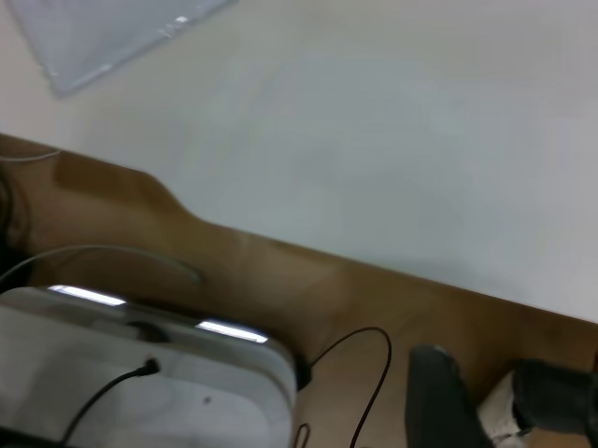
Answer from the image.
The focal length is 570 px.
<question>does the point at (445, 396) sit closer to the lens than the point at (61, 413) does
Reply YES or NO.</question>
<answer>YES.</answer>
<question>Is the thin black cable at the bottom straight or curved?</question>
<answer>The thin black cable is curved.</answer>
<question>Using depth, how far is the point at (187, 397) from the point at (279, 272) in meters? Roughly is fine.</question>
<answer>Straight line: 0.15 m.</answer>
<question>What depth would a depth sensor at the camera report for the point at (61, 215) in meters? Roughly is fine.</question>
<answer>Estimated at 0.55 m.</answer>
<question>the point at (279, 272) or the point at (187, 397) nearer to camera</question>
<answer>The closer one is the point at (187, 397).</answer>
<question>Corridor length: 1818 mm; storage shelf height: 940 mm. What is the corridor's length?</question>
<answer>The corridor is 1818 mm long.</answer>
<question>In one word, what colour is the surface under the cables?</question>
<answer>Brown</answer>
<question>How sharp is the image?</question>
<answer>Slightly blurry</answer>
